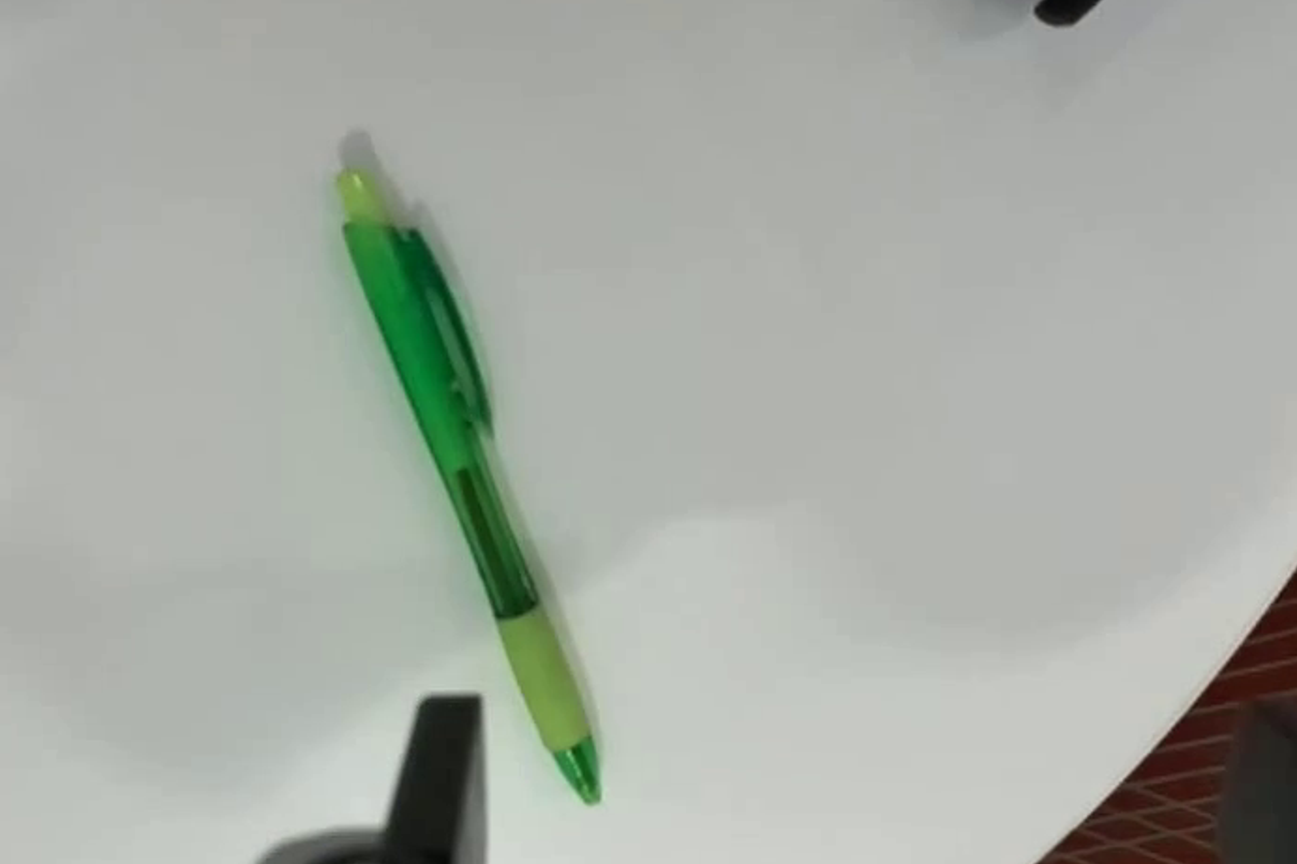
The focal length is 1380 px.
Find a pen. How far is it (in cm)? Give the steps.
Pixel: (463, 469)
Opposite edges: (348, 139), (601, 782)
Size in the image = √((601 - 348)² + (782 - 139)²) = 691 px
Real size ≈ 13.9 cm
Depth = focal length × real size / size in the image = 1380 × 13.9 / 691 = 27.8 cm
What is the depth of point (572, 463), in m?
0.270
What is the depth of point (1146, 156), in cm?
25.2
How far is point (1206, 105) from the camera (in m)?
0.249
